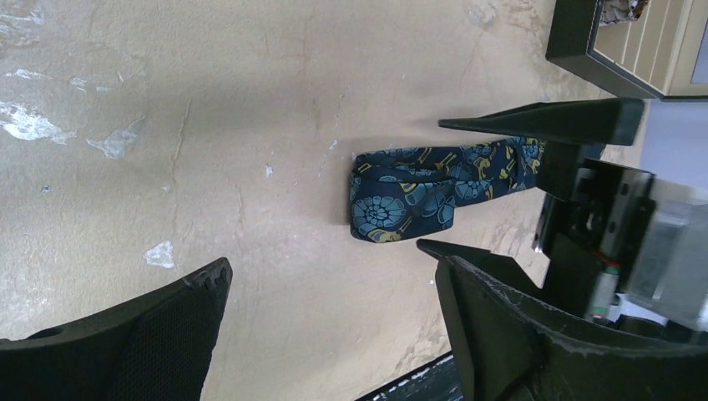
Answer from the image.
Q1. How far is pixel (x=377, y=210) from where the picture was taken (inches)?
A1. 10.0 inches

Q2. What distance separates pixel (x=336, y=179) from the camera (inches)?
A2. 11.0 inches

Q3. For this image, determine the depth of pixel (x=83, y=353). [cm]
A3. 6.9 centimetres

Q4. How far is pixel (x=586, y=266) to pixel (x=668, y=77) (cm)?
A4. 50.7 centimetres

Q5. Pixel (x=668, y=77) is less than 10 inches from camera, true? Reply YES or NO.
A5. NO

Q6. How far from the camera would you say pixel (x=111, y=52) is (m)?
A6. 0.184 metres

